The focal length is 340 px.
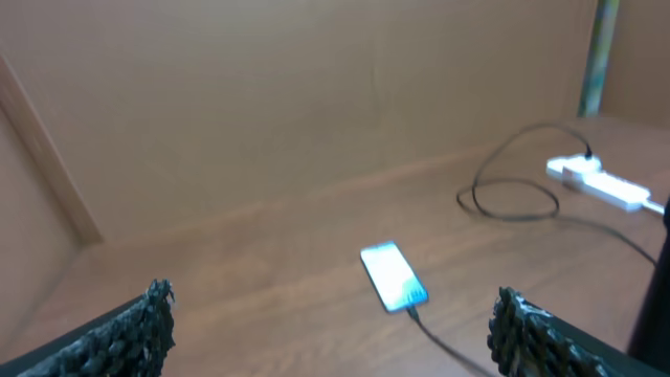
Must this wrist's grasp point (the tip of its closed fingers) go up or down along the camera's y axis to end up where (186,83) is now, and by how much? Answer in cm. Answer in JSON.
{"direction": "up", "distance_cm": 28.9}

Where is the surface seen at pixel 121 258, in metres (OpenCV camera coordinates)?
(-0.531, 0.172, 0.838)

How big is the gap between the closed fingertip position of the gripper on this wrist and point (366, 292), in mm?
527

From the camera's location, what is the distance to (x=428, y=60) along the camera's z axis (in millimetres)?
926

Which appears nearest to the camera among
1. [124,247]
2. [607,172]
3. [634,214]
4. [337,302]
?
[337,302]

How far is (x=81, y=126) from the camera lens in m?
0.81

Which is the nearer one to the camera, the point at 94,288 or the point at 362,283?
the point at 362,283

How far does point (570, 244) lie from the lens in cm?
61.3

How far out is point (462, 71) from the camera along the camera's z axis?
3.151 ft

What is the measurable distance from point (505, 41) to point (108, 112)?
1.06 metres

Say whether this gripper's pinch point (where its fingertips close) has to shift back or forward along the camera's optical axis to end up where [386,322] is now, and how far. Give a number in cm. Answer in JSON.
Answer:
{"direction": "forward", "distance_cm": 44.2}

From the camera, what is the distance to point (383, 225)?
30.15 inches

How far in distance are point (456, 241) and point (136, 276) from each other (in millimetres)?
698

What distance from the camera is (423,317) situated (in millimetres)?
531

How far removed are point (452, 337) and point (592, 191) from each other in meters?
0.49

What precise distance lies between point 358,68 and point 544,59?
574 mm

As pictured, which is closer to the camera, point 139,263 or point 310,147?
point 139,263

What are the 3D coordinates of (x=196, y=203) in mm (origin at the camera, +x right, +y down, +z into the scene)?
(-388, 41, 944)

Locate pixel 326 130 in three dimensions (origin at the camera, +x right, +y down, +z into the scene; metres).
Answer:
(-0.027, -0.161, 0.941)

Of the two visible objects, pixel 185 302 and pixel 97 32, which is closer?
pixel 185 302

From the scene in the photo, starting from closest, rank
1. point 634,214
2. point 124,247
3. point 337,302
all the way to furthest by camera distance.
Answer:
point 337,302, point 634,214, point 124,247

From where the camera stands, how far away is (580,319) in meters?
0.48

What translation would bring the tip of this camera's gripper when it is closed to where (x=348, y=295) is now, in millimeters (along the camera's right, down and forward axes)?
(22, 154, 503)

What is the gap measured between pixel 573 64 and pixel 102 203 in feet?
4.63

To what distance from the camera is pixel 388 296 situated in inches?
22.55

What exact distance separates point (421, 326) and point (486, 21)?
823mm

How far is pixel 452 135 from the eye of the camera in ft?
3.40
